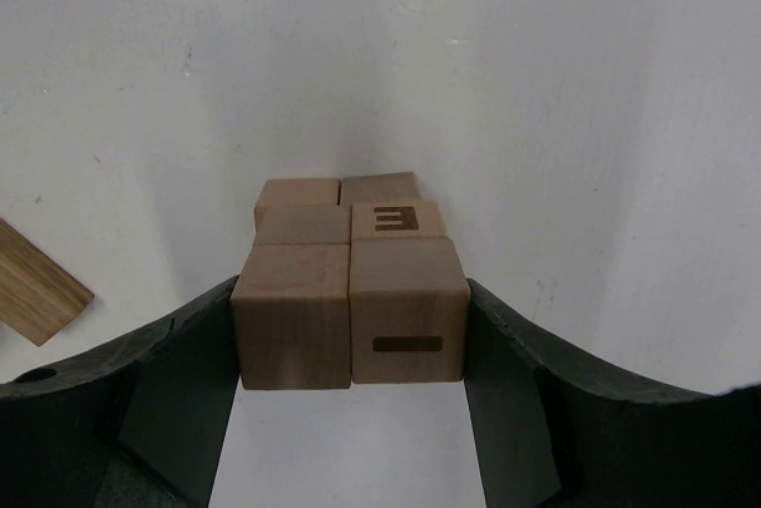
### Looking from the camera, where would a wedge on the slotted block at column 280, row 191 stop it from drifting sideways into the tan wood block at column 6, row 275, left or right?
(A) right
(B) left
(B) left

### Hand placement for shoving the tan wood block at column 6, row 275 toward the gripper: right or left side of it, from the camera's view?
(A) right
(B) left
(B) left

